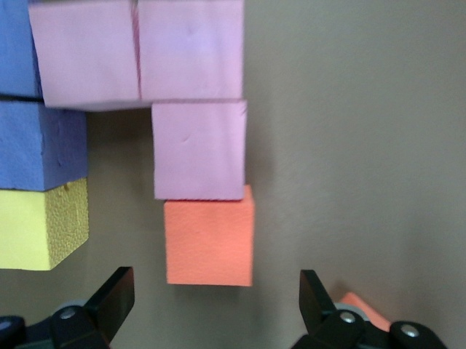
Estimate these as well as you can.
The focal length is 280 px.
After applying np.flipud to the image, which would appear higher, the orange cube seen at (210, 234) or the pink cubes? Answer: the orange cube
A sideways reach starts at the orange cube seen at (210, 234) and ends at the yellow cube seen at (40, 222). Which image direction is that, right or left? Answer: left
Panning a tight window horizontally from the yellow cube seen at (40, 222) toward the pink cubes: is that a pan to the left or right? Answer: right
